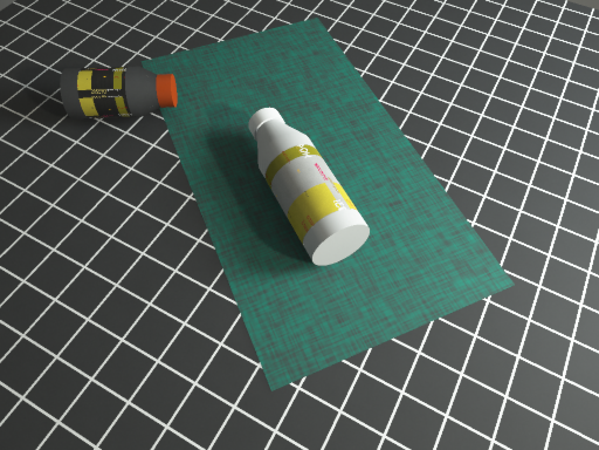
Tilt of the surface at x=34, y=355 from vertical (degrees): 90
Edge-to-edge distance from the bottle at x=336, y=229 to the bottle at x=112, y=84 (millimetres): 78
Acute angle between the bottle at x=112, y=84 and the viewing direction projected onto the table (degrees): 84
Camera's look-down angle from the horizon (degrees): 57
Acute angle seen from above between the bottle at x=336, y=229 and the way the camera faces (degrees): 28
